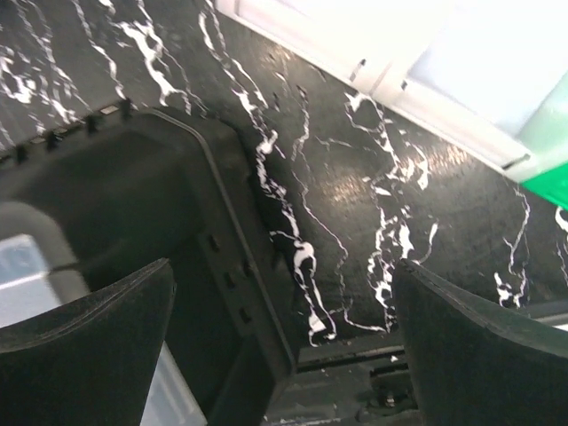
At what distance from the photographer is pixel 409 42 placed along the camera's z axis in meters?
0.215

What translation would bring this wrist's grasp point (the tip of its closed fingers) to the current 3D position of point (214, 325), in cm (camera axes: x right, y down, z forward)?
(-3.4, 3.6, 4.6)

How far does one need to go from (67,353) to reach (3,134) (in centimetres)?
37.4

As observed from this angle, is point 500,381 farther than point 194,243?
No

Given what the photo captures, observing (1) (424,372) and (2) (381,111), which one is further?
(2) (381,111)

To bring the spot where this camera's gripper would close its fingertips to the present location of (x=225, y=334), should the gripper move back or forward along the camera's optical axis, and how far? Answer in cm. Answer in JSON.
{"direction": "forward", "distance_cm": 5.5}

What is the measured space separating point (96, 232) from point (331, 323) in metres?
0.269

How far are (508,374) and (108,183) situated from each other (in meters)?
0.150

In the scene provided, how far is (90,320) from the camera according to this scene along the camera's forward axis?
8.7 cm

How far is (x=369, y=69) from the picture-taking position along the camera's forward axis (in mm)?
244

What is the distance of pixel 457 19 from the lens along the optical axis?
264mm

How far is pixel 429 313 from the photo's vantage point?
0.360 ft

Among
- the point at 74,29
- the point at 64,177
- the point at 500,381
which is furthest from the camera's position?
the point at 74,29

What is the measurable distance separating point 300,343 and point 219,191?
22.1cm

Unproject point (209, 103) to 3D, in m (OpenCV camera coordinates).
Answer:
(-0.062, -0.090, 0.317)

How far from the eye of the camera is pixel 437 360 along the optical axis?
10.3 centimetres

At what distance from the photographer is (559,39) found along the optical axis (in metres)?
0.257

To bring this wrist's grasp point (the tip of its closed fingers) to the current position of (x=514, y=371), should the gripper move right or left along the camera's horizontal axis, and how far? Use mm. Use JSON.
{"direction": "right", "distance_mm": 43}

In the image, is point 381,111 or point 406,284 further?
point 381,111

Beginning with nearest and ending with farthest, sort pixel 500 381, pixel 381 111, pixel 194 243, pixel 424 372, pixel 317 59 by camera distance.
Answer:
pixel 500 381
pixel 424 372
pixel 194 243
pixel 317 59
pixel 381 111

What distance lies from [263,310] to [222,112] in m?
0.168

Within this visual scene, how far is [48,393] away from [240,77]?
274mm

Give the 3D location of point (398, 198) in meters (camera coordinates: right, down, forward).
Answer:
(0.094, -0.012, 0.315)

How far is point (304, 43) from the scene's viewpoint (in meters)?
0.255

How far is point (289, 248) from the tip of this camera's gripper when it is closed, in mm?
199

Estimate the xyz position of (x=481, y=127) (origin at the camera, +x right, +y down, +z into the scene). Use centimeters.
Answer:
(12.9, -5.6, 25.0)

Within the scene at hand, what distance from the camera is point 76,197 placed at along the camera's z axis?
5.67 inches
